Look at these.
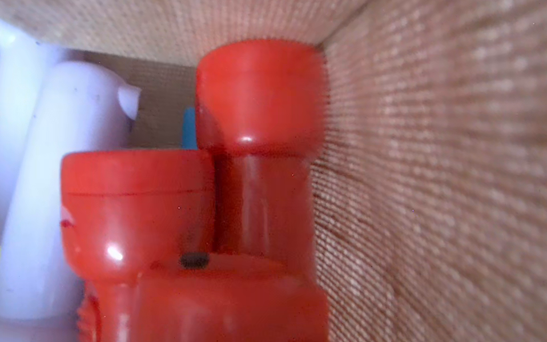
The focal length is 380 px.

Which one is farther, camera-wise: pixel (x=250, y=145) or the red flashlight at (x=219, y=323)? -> Pixel (x=250, y=145), it's more distant.
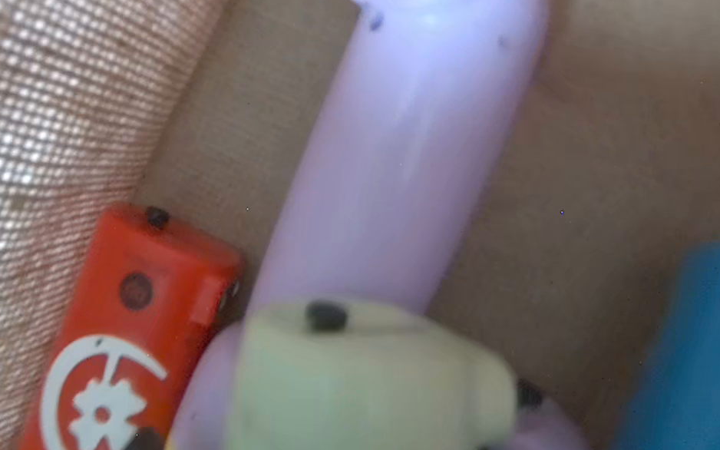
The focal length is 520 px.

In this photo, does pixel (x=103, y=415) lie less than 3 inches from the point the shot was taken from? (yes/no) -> No
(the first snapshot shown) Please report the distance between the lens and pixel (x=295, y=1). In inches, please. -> Its depth is about 3.7 inches.
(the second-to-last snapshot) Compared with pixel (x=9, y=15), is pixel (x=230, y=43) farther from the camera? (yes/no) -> Yes
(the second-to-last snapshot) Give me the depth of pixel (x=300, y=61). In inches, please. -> 4.8 inches from the camera.
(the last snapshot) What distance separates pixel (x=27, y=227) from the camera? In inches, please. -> Estimated at 4.2 inches.
